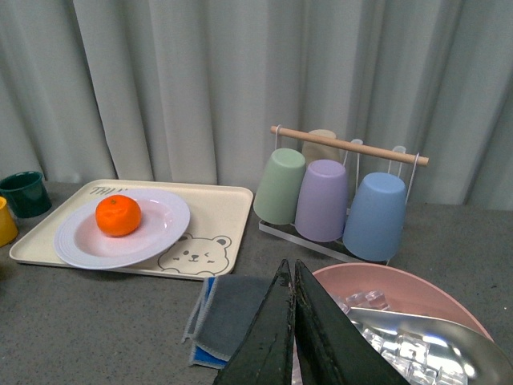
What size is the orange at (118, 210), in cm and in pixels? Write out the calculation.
Real span: about 7.2 cm
Edge pixels: (118, 195), (118, 236)
Apparent span = 236 - 195 = 41 px
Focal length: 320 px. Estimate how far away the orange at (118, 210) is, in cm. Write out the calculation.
Distance from the camera = focal length * real span / apparent span = 320 * 7.2 / 41 = 56.2 cm
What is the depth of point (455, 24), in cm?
53.9
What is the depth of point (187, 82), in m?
0.58
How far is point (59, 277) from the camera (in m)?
0.49
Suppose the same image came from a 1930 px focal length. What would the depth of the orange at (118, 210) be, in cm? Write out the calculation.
Distance from the camera = focal length * real span / apparent span = 1930 * 7.2 / 41 = 338.9 cm
